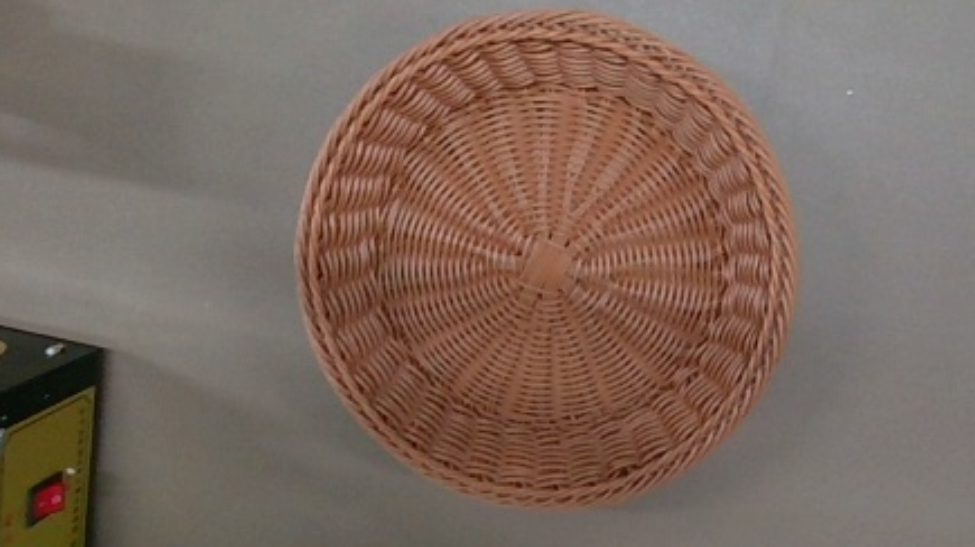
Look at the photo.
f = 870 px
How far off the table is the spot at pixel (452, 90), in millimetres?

Its height is 29 mm.

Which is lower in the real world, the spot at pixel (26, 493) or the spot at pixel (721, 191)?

It's the spot at pixel (721, 191).

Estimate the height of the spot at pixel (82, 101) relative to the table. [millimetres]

Its height is 0 mm.

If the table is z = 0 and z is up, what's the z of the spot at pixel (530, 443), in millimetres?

It's 25 mm up.

